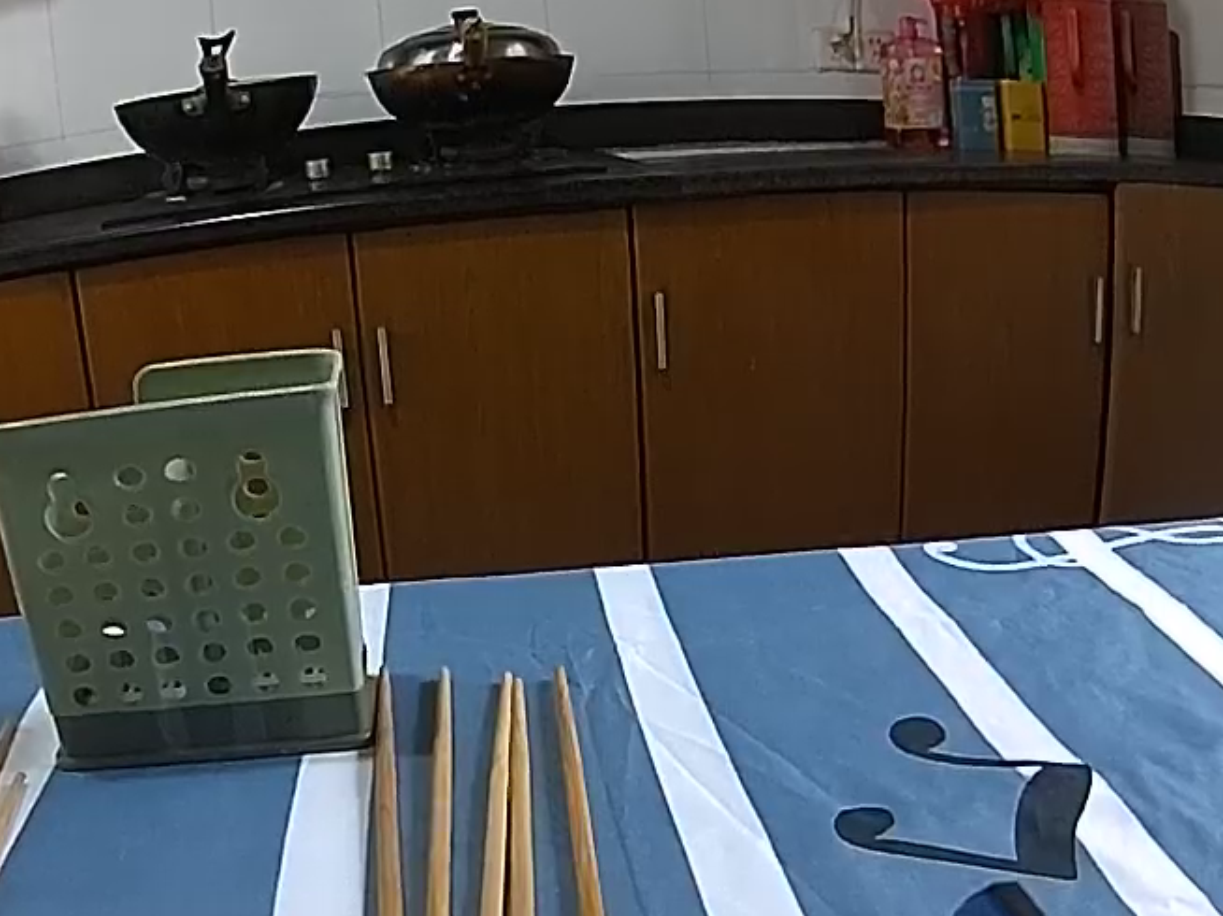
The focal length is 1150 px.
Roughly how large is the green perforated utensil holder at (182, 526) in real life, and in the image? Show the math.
Actual span ≈ 15.6 cm
Edges: (154, 368), (186, 759)
Span in pixels = sqrt((186 - 154)^2 + (759 - 368)^2) = 392 px
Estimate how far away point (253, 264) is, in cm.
147.5
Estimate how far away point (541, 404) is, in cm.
159.0
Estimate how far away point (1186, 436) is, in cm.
171.5
